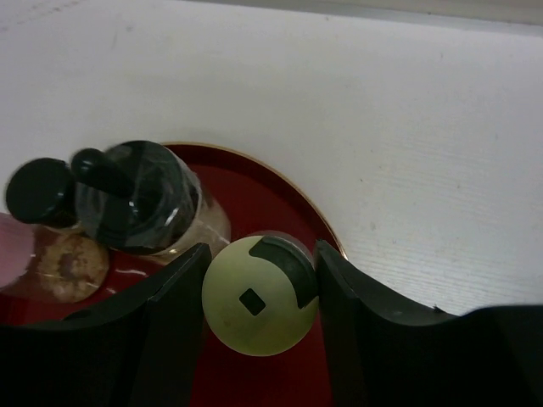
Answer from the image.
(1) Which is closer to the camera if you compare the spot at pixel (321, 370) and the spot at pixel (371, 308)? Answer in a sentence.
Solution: That's the spot at pixel (371, 308).
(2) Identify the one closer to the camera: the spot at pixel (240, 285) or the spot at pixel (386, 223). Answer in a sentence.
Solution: The spot at pixel (240, 285) is in front.
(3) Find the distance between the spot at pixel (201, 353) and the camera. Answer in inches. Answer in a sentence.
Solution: The spot at pixel (201, 353) sits about 10.0 in away.
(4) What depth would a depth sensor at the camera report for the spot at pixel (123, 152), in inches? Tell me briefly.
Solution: 7.2 in.
